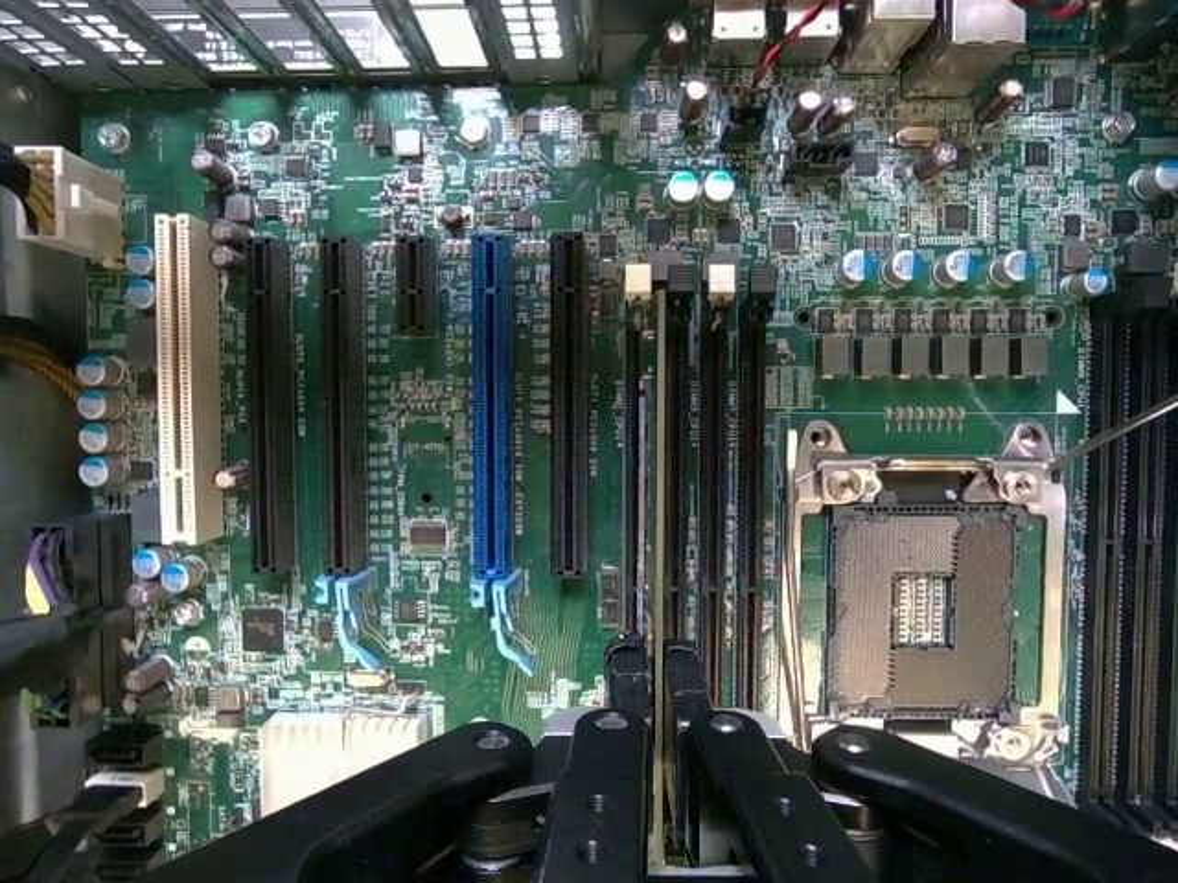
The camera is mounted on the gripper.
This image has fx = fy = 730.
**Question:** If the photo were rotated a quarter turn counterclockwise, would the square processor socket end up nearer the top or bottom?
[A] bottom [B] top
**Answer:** [B]

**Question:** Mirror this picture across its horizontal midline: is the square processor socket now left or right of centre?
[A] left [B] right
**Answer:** [B]

